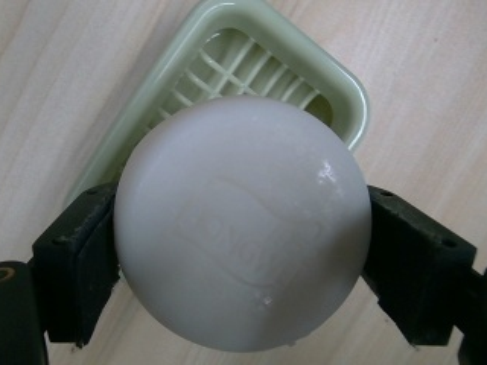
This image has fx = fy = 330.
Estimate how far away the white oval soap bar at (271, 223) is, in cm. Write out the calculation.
Real span ≈ 6.1 cm
Edge pixels: (114, 223), (370, 223)
Span in the image = 370 - 114 = 256 px
Depth = focal length * real span / span in the image = 330 * 6.1 / 256 = 7.9 cm
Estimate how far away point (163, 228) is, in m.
0.076
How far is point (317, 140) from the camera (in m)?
0.074
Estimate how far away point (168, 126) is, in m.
0.076
